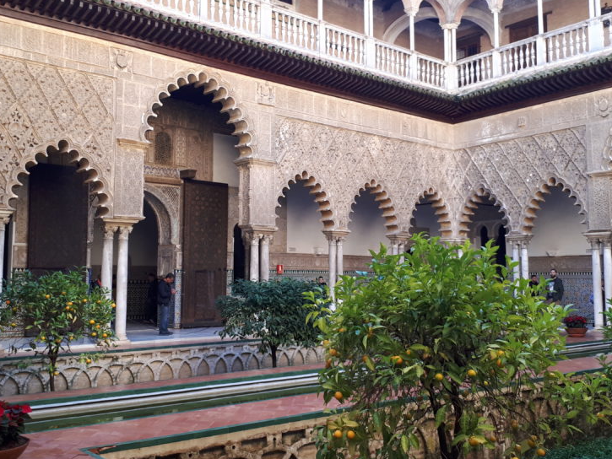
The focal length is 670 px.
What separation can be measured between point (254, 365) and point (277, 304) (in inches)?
61.7

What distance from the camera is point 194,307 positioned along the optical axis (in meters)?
12.7

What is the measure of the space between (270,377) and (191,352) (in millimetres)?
2474

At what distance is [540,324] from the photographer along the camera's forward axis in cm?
323

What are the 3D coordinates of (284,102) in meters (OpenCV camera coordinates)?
(-0.37, -2.22, 11.69)

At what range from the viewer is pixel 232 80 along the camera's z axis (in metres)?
11.0

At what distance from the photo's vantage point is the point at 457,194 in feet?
46.9

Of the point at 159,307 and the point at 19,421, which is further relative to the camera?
the point at 159,307

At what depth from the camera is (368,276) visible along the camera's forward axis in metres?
3.59

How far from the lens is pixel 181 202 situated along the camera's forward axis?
41.5ft

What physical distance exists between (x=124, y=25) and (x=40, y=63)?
4.36ft

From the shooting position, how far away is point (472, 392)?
135 inches

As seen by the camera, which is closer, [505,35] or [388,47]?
[388,47]

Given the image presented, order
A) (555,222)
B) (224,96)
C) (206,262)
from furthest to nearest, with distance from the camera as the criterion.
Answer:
(555,222), (206,262), (224,96)

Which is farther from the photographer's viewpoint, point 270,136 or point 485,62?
point 485,62

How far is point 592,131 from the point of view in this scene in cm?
1210

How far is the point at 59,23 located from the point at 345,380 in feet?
25.2

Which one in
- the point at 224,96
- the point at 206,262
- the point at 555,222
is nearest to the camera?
the point at 224,96

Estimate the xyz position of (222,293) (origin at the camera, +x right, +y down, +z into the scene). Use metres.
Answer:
(-1.60, 1.22, 12.95)

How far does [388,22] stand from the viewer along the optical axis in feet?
52.5

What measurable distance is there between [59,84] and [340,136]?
5.24 metres

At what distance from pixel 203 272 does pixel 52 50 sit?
5.18m

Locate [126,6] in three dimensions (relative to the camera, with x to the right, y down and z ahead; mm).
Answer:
(-2505, -3112, 9258)
